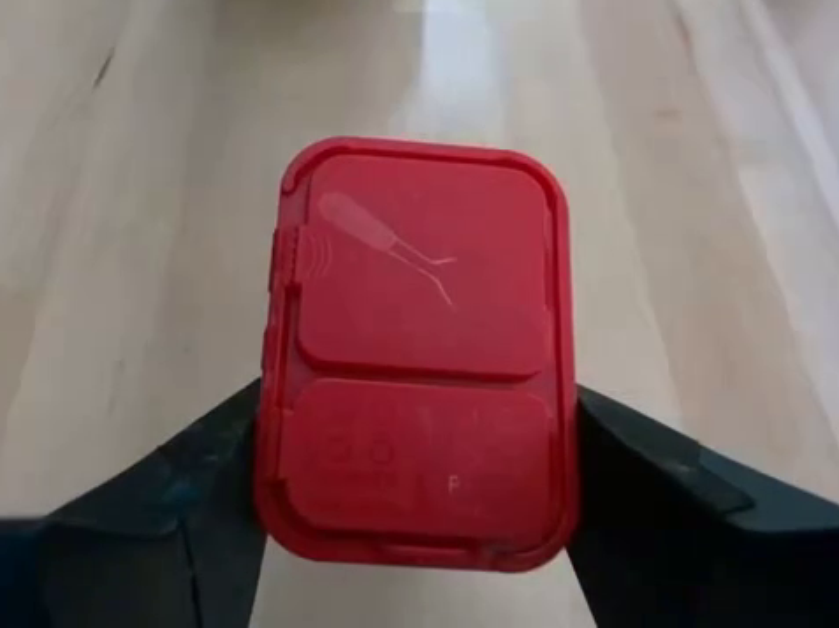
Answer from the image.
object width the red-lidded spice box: 2 inches.
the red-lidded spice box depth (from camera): 3 inches.
